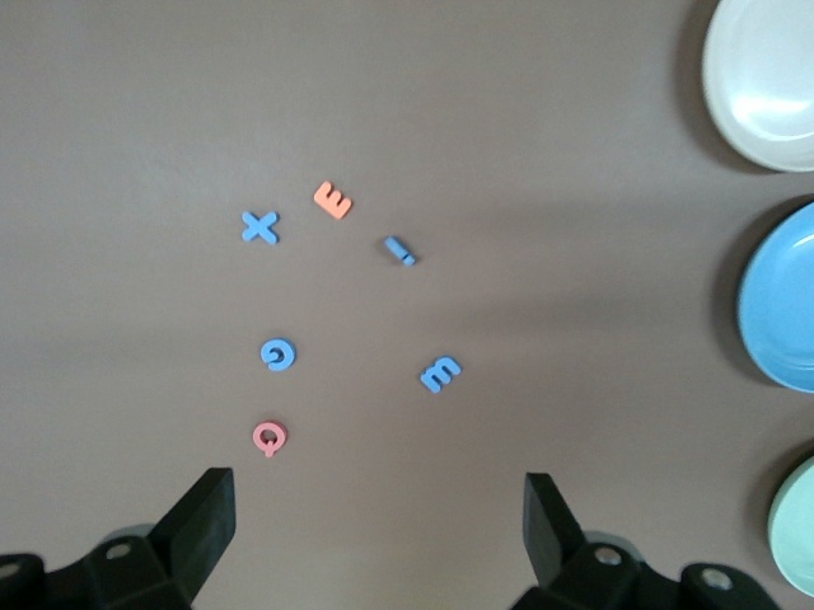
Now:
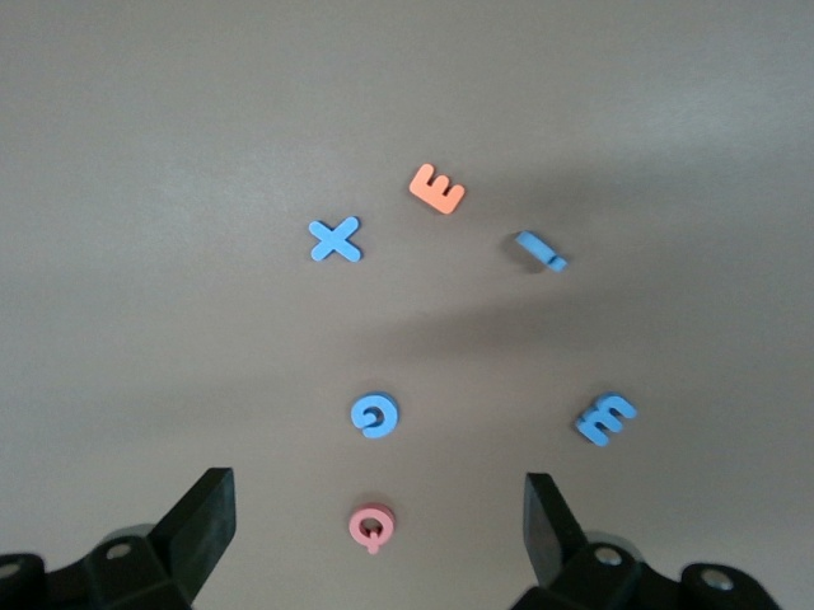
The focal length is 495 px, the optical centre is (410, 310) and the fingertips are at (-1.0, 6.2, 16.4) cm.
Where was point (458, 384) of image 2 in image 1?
[339, 338]
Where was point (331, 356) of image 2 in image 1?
[250, 309]
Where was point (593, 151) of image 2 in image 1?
[441, 188]
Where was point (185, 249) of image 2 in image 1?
[152, 222]
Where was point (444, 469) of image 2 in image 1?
[325, 399]
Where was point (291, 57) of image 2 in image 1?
[241, 98]
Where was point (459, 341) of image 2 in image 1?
[342, 307]
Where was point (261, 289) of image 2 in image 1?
[205, 256]
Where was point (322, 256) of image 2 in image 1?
[249, 237]
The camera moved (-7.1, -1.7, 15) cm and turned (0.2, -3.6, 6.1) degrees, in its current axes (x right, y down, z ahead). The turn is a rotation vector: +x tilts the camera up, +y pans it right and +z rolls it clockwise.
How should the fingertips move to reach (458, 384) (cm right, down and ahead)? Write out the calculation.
Same point in image 1: (339, 338)
Lens distortion: small
Corrected for the turn = (339, 338) rotated by (-0.2, 3.6, -6.1) degrees = (374, 345)
Shift in x = 374 - 458 = -84 px
Pixels from centre = 374 - 410 = -36 px
Depth = (focal length × move right - pixels from centre × move ahead) / shift = (495 × (-7.1) - (-36) × 15) / (-84) = (-3514.5 - (-540)) / (-84) = -2974.5 / (-84) = 35.4 cm
Right of the camera = (x - centre x) × depth / focal length = (458 - 410) × 35.4 / 495 = 3.4 cm
Down from the camera = (y - centre y) × depth / focal length = (384 - 310) × 35.4 / 495 = 5.3 cm
Offset = (right, down, depth) - fingertips = (3.4, 5.3, 35.4) - (-1.0, 6.2, 16.4) = (4.4, -0.9, 19.0) cm
If I closed now, would that point be between the fingertips? no
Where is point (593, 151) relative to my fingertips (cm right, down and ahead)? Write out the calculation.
Same point in image 1: (441, 188)
Lens distortion: small
Corrected for the turn = (441, 188) rotated by (-0.2, 3.6, -6.1) degrees = (459, 185)
Shift in x = 459 - 593 = -134 px
Pixels from centre = 459 - 410 = 49 px
Depth = (focal length × move right - pixels from centre × move ahead) / shift = (495 × (-7.1) - 49 × 15) / (-134) = (-3514.5 - 735) / (-134) = -4249.5 / (-134) = 31.7 cm
Right of the camera = (x - centre x) × depth / focal length = (593 - 410) × 31.7 / 495 = 11.7 cm
Down from the camera = (y - centre y) × depth / focal length = (151 - 310) × 31.7 / 495 = -10.2 cm
Offset = (right, down, depth) - fingertips = (11.7, -10.2, 31.7) - (-1.0, 6.2, 16.4) = (12.7, -16.4, 15.3) cm
If I closed now, would that point be between the fingertips? no
